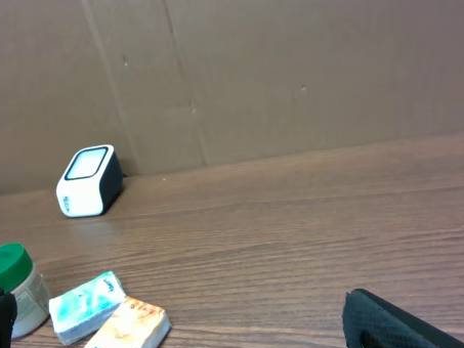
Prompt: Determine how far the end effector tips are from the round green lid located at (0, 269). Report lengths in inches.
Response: approximately 12.4 in

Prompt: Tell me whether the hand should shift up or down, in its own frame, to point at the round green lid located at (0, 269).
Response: down

